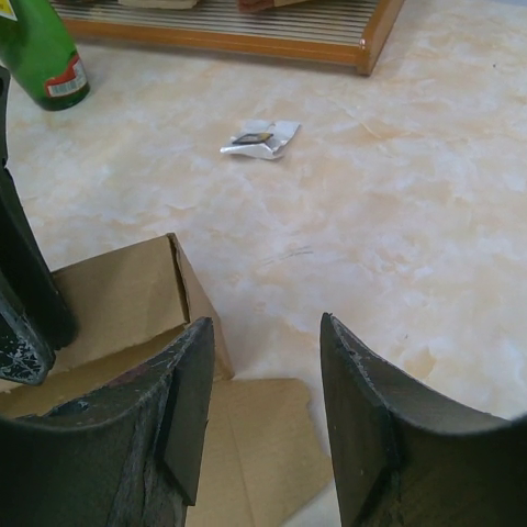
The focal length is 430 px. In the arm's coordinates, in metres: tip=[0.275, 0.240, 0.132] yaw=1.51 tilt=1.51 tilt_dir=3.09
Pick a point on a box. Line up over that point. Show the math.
Box: at (133, 296)
Going straight down, the gripper lands at: (296, 426)
Offset right in the picture ≈ -0.067 m
Offset up in the picture ≈ 0.034 m
Picture right, in the arm's axes = (cos(yaw), sin(yaw)) = (cos(1.51), sin(1.51)) = (0.061, 0.998)
Picture up, in the arm's axes = (-sin(yaw), cos(yaw)) = (-0.998, 0.061)
Move = offset right × picture right + offset up × picture up = -0.067 × (0.061, 0.998) + 0.034 × (-0.998, 0.061) = (-0.038, -0.065) m
Target = tip + move = (0.275, 0.240) + (-0.038, -0.065) = (0.237, 0.175) m
Length of the move = √((-0.038)² + (-0.065)²) = 0.075 m
Lined up to begin with (within 0.02 m)? 0.075 ≥ 0.02, so no
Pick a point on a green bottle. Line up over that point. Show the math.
Green bottle: at (26, 32)
Going straight down, the gripper lands at: (296, 426)
Offset right in the picture ≈ -0.225 m
Offset up in the picture ≈ 0.326 m
Picture right, in the arm's axes = (cos(yaw), sin(yaw)) = (cos(1.51), sin(1.51)) = (0.061, 0.998)
Picture up, in the arm's axes = (-sin(yaw), cos(yaw)) = (-0.998, 0.061)
Move = offset right × picture right + offset up × picture up = -0.225 × (0.061, 0.998) + 0.326 × (-0.998, 0.061) = (-0.339, -0.205) m
Target = tip + move = (0.275, 0.240) + (-0.339, -0.205) = (-0.064, 0.035) m
Length of the move = √((-0.339)² + (-0.205)²) = 0.396 m
Lined up to begin with (within 0.02 m)? 0.396 ≥ 0.02, so no
